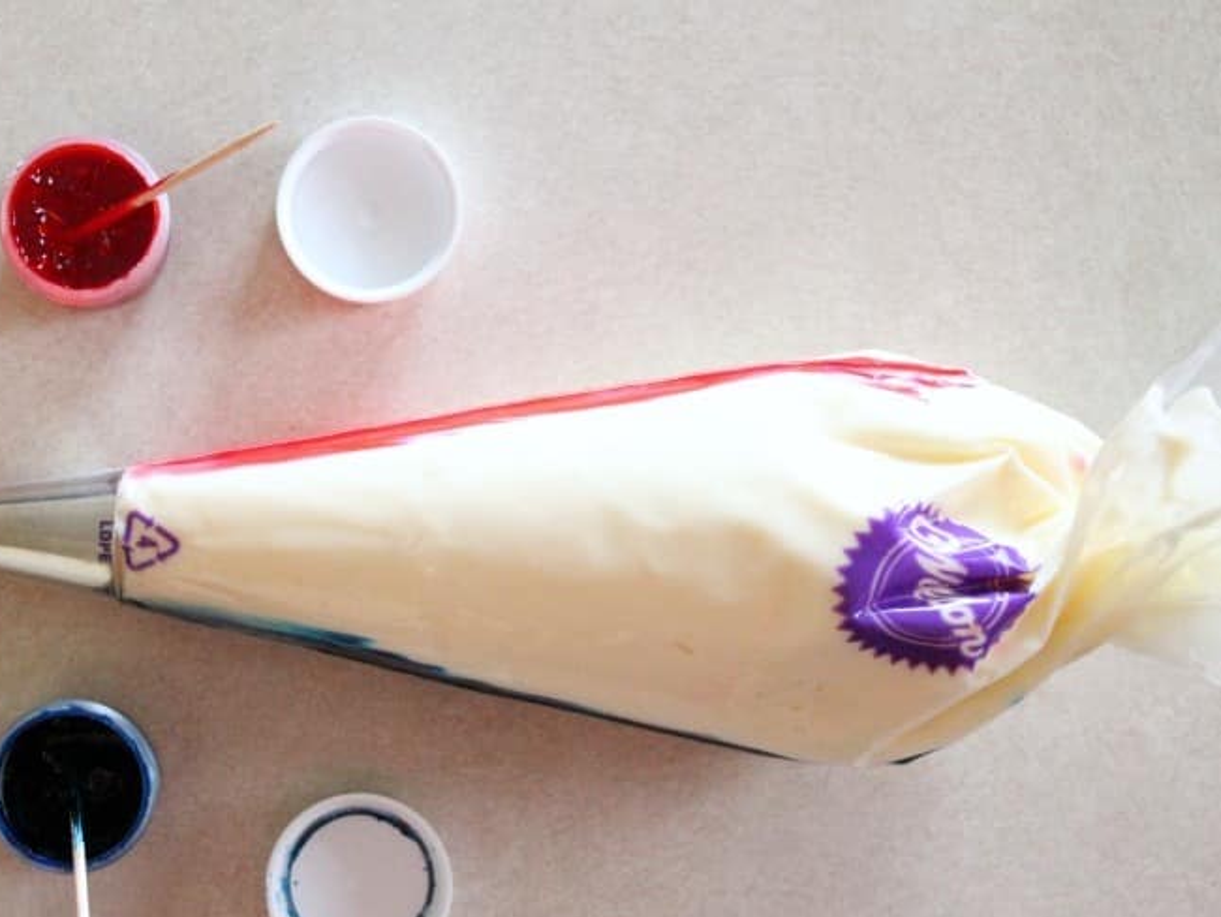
1. dist the jar of red food coloring seen at (68,205) to the wooden toothpick in red gel seen at (164,185), in cm? Number only.
2.7
2. dist the wooden toothpick in blue gel seen at (79,882) to the white plastic cap seen at (369,209), in cm? Number only.
16.4
3. dist the spot at (451,111) to the spot at (791,76), in cm? Number only.
8.0
4. dist the spot at (583,36) to the spot at (998,557), in cm? Number only.
15.9
